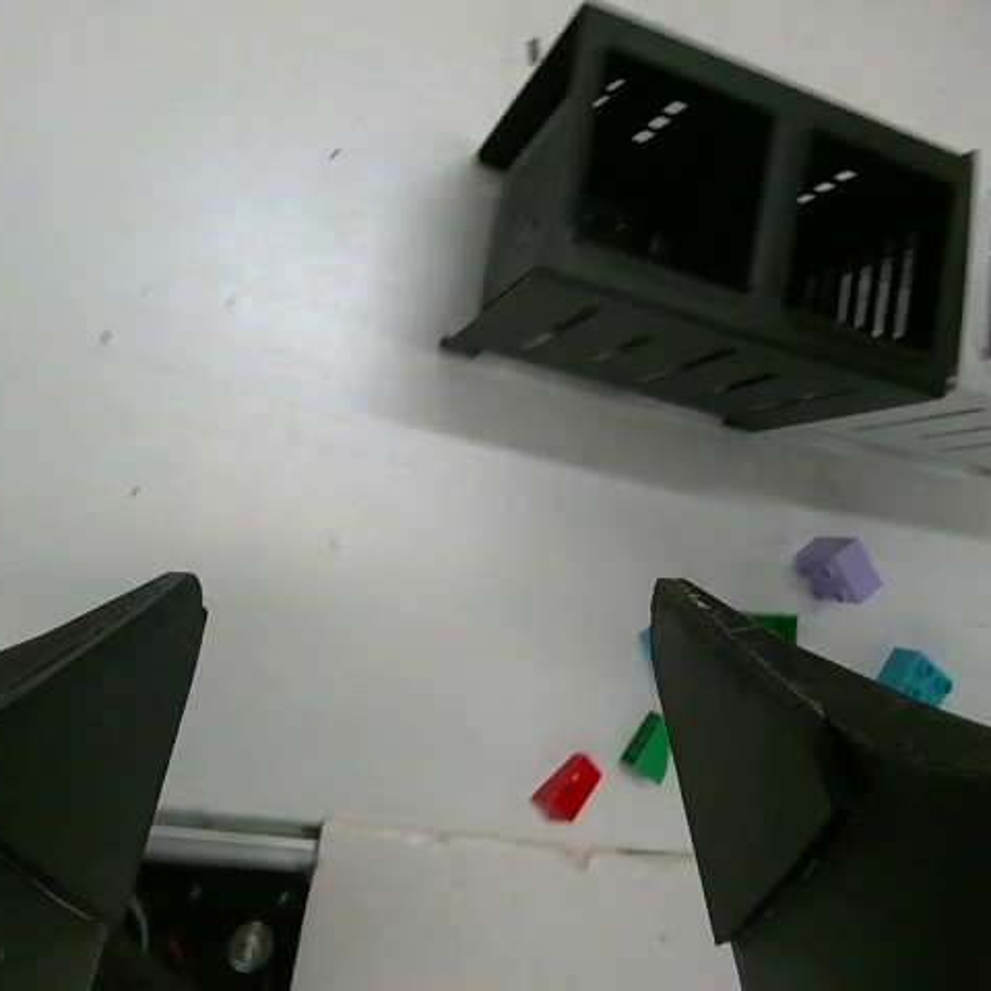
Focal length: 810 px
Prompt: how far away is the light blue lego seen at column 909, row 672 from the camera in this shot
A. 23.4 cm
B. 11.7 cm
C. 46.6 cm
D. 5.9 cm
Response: C

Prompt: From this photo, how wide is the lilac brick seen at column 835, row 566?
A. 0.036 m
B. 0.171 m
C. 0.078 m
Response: A

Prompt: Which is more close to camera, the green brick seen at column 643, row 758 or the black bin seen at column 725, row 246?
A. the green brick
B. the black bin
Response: B

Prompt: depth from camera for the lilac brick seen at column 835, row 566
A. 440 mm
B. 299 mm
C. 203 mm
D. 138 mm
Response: A

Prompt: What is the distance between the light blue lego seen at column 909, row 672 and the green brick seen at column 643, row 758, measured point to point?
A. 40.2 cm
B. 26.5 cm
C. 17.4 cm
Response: C

